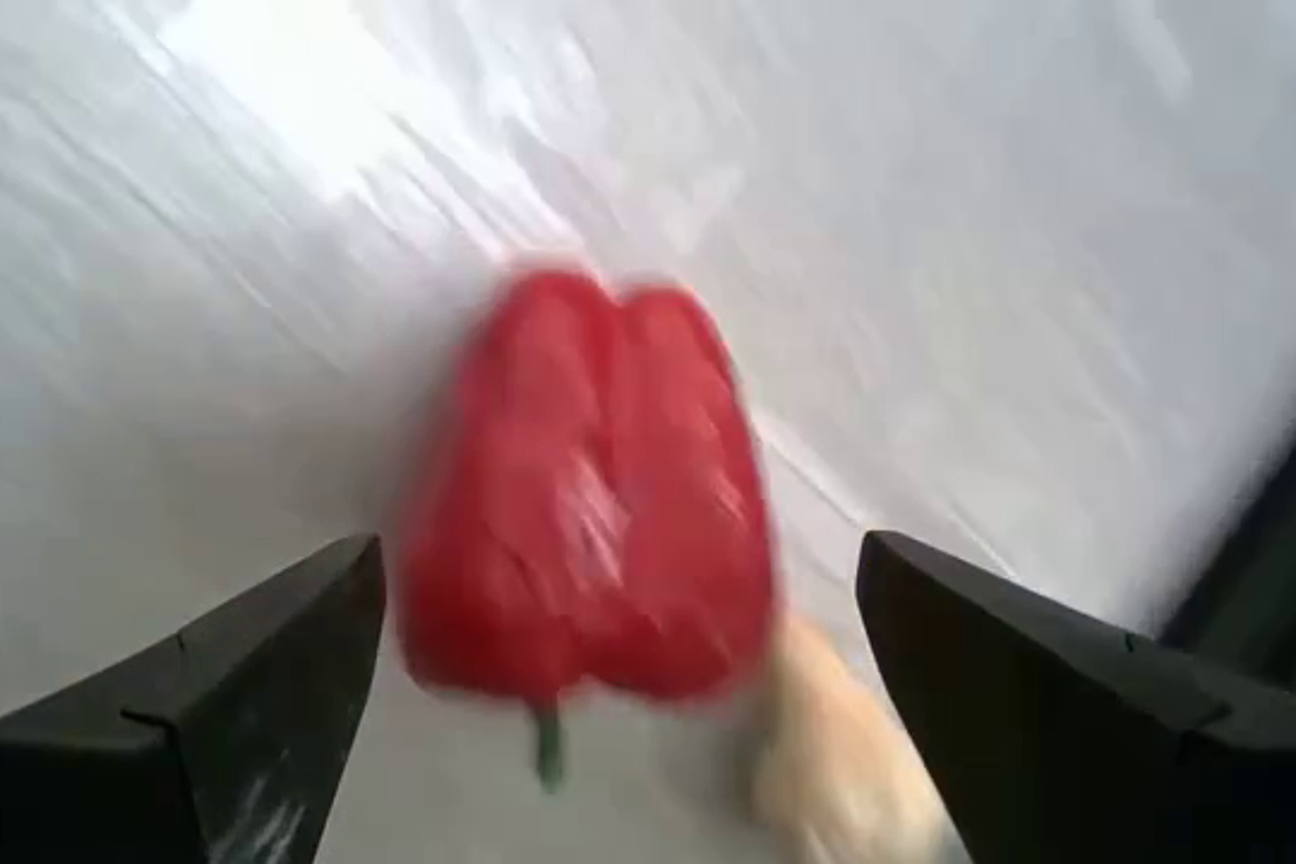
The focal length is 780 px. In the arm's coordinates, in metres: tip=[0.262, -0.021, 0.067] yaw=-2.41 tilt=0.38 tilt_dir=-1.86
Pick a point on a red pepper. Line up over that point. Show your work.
Red pepper: at (598, 529)
Going straight down, the gripper lands at: (598, 545)
Error right in the picture ≈ 0.001 m
Error up in the picture ≈ 0.002 m
Picture right, in the arm's axes = (cos(yaw), sin(yaw)) = (cos(-2.41), sin(-2.41)) = (-0.744, -0.668)
Picture up, in the arm's axes = (-sin(yaw), cos(yaw)) = (0.668, -0.744)
Move = error right * picture right + error up * picture up = 0.001 * (-0.744, -0.668) + 0.002 * (0.668, -0.744) = (0.001, -0.002) m
Goal = tip + move = (0.262, -0.021) + (0.001, -0.002) = (0.263, -0.023) m
Distance to move = sqrt(0.001^2 + (-0.002)^2) = 0.002 m
Already lined up (within 0.02 m)? 0.002 < 0.02, so yes
